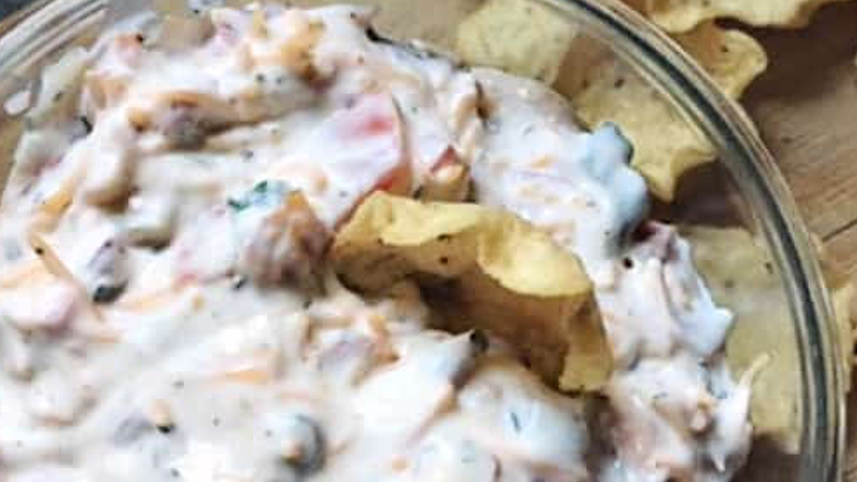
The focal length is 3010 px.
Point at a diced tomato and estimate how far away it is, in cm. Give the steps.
Pixel: (368, 149)
Edge pixels: (368, 94), (370, 193)
Size in pixels = sqrt((370 - 368)^2 + (193 - 94)^2) = 99 px
Actual size ≈ 1.6 cm
Depth = focal length * actual size / size in pixels = 3010 * 1.6 / 99 = 48.6 cm
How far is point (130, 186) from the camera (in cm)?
48.2
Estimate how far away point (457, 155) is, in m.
0.494
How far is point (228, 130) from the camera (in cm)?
48.9
